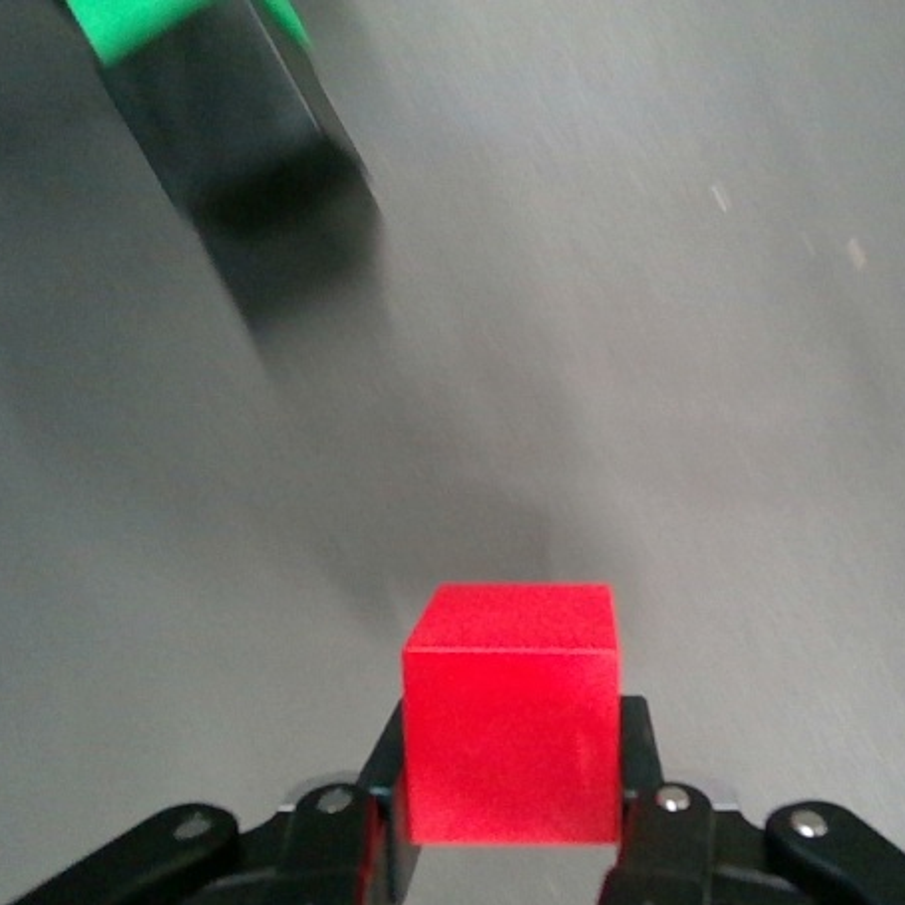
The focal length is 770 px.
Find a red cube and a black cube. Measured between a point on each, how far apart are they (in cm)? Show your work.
Red cube: at (510, 715), depth ≈ 12.5 cm
Black cube: at (243, 142), depth ≈ 14.2 cm
Offset in the image plane ≈ 11.3 cm
Depth offset = 14.2 − 12.5 = 1.7 cm
Total distance = √(offset in the image plane² + depth offset²) = √(11.3² + 1.7²) = 11.4 cm
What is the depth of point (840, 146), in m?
0.195
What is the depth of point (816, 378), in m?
0.198
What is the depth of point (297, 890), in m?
0.092
